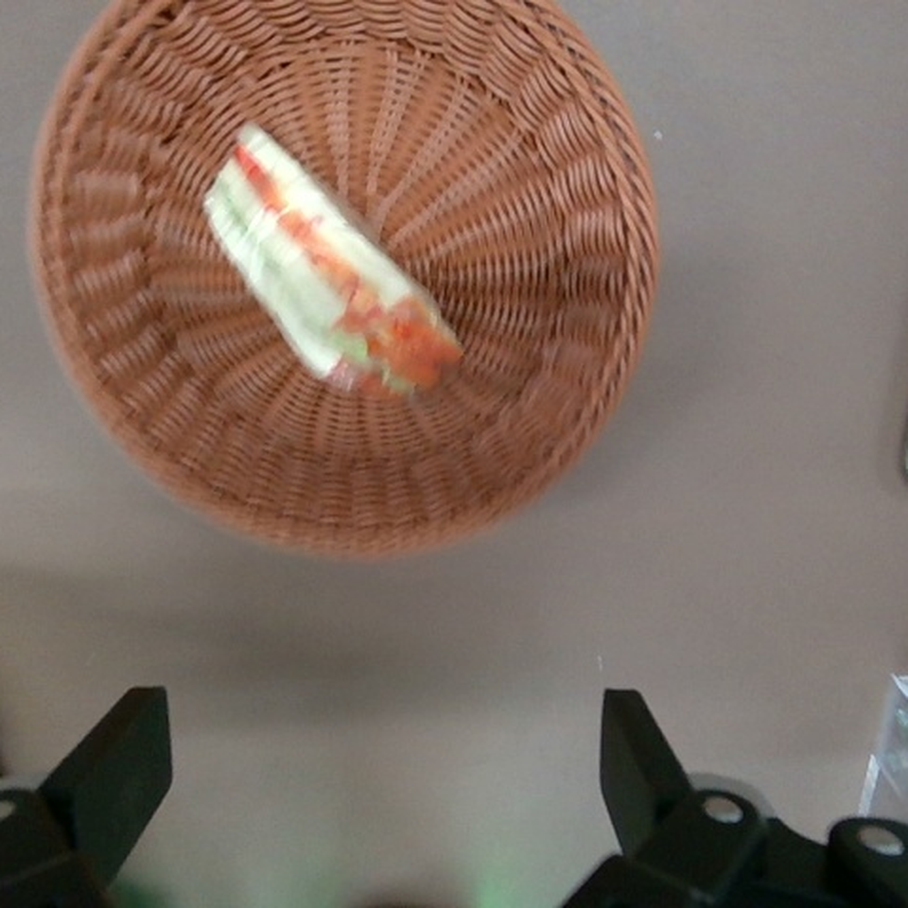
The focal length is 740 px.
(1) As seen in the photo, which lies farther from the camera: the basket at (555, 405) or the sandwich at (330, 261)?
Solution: The basket, it's more distant.
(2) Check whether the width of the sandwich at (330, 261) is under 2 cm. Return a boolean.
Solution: false
